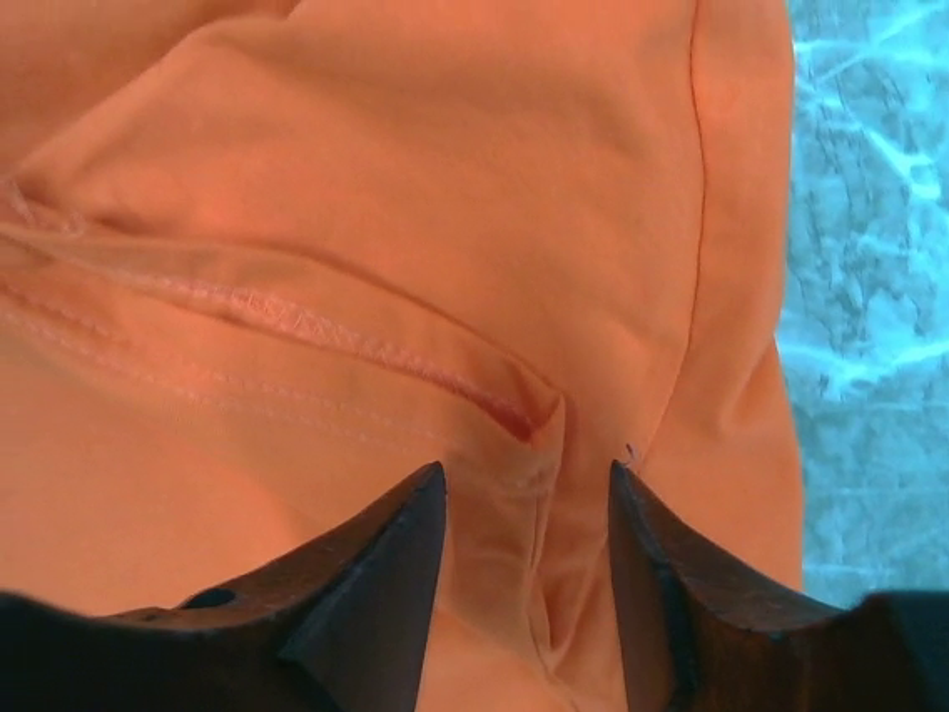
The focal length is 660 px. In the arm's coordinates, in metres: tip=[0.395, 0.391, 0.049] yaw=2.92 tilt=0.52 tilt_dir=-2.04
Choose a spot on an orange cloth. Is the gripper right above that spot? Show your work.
Orange cloth: at (328, 246)
Spot straight below the gripper: (517, 445)
Offset right in the image ≈ -0.042 m
Offset up in the image ≈ 0.049 m
Image right, in the arm's axes = (cos(yaw), sin(yaw)) = (cos(2.92), sin(2.92)) = (-0.976, 0.220)
Image up, in the arm's axes = (-sin(yaw), cos(yaw)) = (-0.220, -0.976)
Move = offset right · image right + offset up · image up = -0.042 · (-0.976, 0.220) + 0.049 · (-0.220, -0.976) = (0.030, -0.057) m
Goal = tip + move = (0.395, 0.391) + (0.030, -0.057) = (0.425, 0.334) m
Length of the move = √(0.030² + (-0.057)²) = 0.064 m
Lined up (within 0.02 m)? 0.064 ≥ 0.02, so no
